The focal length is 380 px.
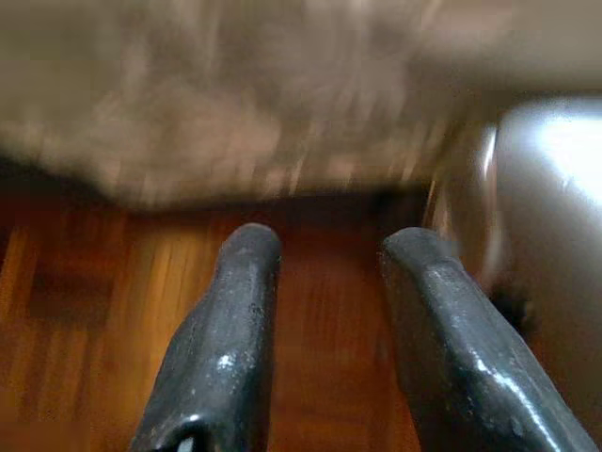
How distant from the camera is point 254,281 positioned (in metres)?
0.07

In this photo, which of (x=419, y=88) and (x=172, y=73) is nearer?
(x=419, y=88)

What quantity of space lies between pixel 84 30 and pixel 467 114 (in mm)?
206

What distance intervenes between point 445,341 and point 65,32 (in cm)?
23.3

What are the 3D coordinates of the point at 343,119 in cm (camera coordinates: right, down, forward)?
(2.5, -6.4, 23.1)

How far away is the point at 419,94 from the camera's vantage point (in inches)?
7.81

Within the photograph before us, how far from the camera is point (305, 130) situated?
0.25 meters

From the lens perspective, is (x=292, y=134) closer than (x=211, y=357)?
No

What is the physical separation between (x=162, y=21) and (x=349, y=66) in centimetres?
9.7

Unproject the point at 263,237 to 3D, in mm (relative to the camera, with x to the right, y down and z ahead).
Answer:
(-10, 3, 93)

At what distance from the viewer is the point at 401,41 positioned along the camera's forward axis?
0.565ft

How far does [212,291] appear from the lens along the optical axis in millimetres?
70

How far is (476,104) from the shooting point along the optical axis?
0.19 m

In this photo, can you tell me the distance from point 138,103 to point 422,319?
0.757 feet

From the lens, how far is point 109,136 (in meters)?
0.28

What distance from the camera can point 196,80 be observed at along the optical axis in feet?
0.73

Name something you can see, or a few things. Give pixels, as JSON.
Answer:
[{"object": "wooden floor", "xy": [85, 321]}]

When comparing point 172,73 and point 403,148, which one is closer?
point 172,73
